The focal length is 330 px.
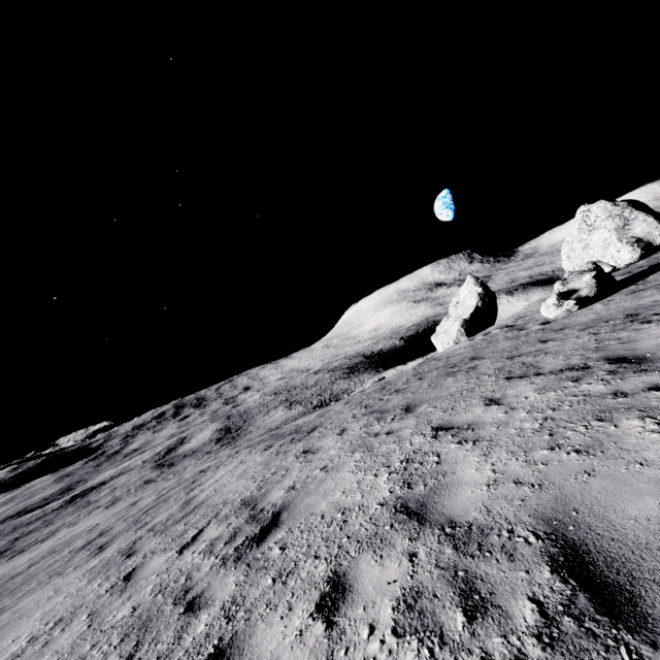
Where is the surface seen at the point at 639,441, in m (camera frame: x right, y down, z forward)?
(2.77, 1.00, 2.95)

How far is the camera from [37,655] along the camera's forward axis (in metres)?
4.24

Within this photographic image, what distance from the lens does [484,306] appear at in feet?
99.5

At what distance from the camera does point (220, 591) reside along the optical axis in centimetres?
377

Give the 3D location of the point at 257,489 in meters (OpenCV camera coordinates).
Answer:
(-1.58, 3.47, 7.19)

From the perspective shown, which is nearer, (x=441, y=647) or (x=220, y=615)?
(x=441, y=647)

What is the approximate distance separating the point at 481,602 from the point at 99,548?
10.2 m

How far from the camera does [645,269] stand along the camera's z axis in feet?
42.7

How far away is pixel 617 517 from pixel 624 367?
3274 mm

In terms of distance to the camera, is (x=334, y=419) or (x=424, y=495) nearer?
(x=424, y=495)

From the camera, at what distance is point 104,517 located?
14453 mm

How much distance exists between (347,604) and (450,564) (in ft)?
2.93

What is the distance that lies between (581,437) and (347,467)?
358 cm

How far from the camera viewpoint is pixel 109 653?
355 centimetres

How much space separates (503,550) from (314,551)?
80.0 inches

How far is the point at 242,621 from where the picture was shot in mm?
3064

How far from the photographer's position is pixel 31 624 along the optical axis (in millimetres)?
5402

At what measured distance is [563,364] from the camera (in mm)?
5957

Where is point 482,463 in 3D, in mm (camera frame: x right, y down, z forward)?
(1758, 1544, 3814)

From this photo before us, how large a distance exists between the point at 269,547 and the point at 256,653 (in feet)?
5.60

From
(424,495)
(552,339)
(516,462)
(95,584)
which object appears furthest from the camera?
(552,339)

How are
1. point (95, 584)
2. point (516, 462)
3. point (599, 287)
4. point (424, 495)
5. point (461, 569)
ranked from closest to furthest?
point (461, 569), point (516, 462), point (424, 495), point (95, 584), point (599, 287)
